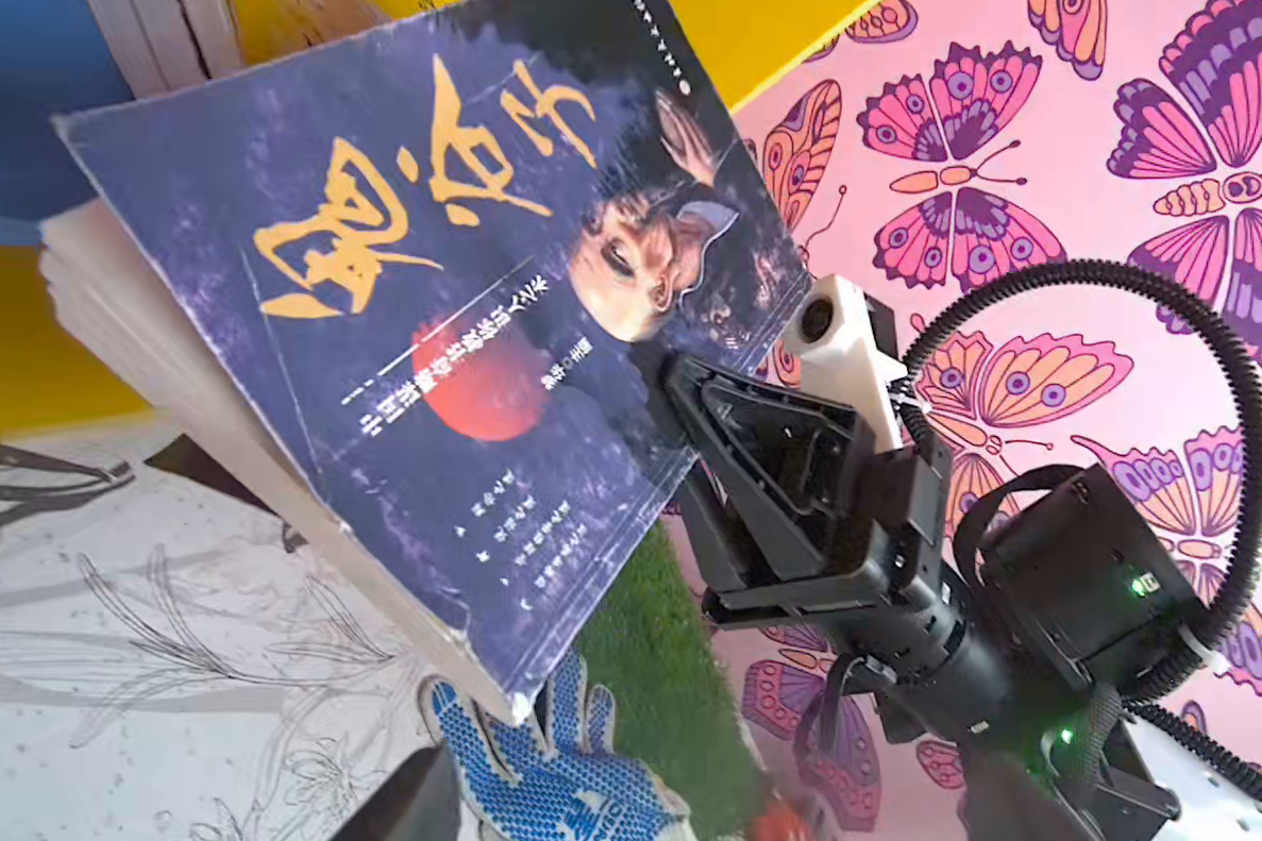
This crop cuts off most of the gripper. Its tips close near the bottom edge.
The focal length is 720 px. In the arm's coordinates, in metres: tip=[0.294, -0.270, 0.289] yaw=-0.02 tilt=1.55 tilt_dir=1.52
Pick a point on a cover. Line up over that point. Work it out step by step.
Cover: pixel (448, 216)
Going straight down, the gripper lands: below the picture
Error right in the picture ~ -0.068 m
Error up in the picture ~ 0.130 m
Picture right, in the arm's axes = (cos(yaw), sin(yaw)) = (cos(-0.02), sin(-0.02)) = (1.000, -0.020)
Picture up, in the arm's axes = (-sin(yaw), cos(yaw)) = (0.020, 1.000)
Move = error right * picture right + error up * picture up = -0.068 * (1.000, -0.020) + 0.130 * (0.020, 1.000) = (-0.065, 0.131) m
New position = tip + move = (0.294, -0.270) + (-0.065, 0.131) = (0.229, -0.139) m
Distance to move = sqrt((-0.065)**2 + 0.131**2) = 0.146 m
Lined up already (within 0.02 m)? 0.146 >= 0.02, so no
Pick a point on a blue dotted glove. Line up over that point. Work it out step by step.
Blue dotted glove: pixel (554, 791)
Going straight down, the gripper lands: below the picture
Error right in the picture ~ 0.193 m
Error up in the picture ~ 0.202 m
Picture right, in the arm's axes = (cos(yaw), sin(yaw)) = (cos(-0.02), sin(-0.02)) = (1.000, -0.020)
Picture up, in the arm's axes = (-sin(yaw), cos(yaw)) = (0.020, 1.000)
Move = error right * picture right + error up * picture up = 0.193 * (1.000, -0.020) + 0.202 * (0.020, 1.000) = (0.197, 0.198) m
New position = tip + move = (0.294, -0.270) + (0.197, 0.198) = (0.491, -0.072) m
Distance to move = sqrt(0.197**2 + 0.198**2) = 0.279 m
Lined up already (within 0.02 m)? 0.279 >= 0.02, so no
